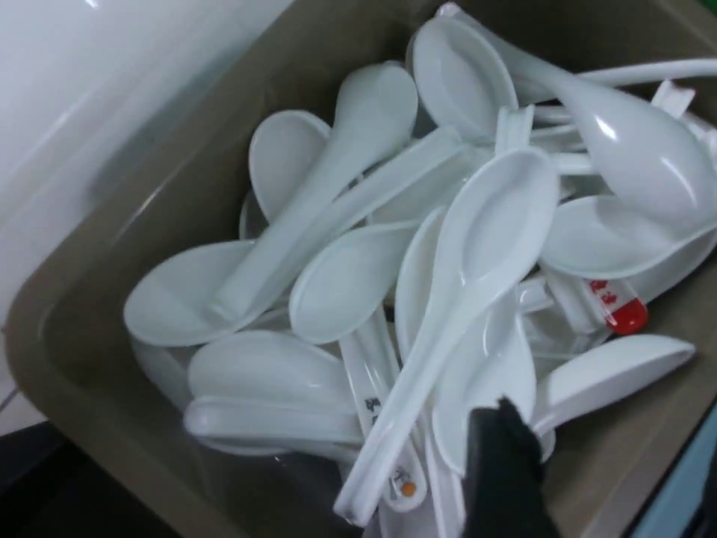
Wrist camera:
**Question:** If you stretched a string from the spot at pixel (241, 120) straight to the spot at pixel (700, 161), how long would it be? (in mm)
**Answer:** about 197 millimetres

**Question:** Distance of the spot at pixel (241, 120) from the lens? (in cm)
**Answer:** about 27.9 centimetres

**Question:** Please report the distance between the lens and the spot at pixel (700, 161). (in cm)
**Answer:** about 29.4 centimetres

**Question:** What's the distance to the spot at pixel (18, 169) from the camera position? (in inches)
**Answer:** about 8.0 inches

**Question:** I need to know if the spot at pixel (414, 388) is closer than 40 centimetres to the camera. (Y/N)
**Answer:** Y

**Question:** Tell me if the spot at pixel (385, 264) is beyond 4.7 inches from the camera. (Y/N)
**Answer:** Y

